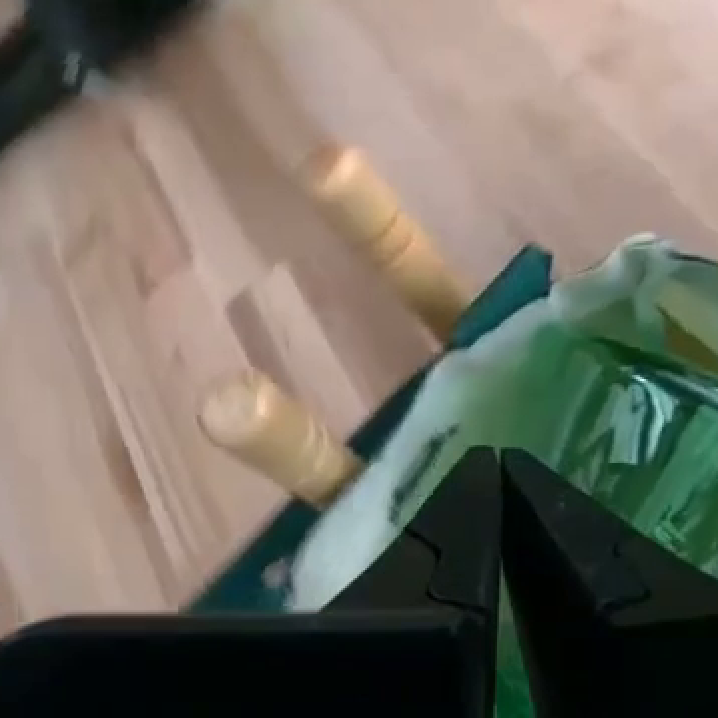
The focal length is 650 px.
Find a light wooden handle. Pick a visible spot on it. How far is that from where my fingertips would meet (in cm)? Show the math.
Where the fingertips would meet: at (505, 468), depth ≈ 10.9 cm
Light wooden handle: at (258, 421), depth ≈ 12.5 cm
Forward = object depth - fingertip depth = 12.5 - 10.9 = 1.6 cm
Right of the fingertips ≈ -4.6 cm
Down from the fingertips ≈ -0.6 cm
Distance = √(forward² + right² + down²) = √(1.6² + (-4.6)² + (-0.6)²) = 4.9 cm
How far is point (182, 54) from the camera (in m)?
0.43
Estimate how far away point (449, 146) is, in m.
0.35
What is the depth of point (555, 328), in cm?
15.2
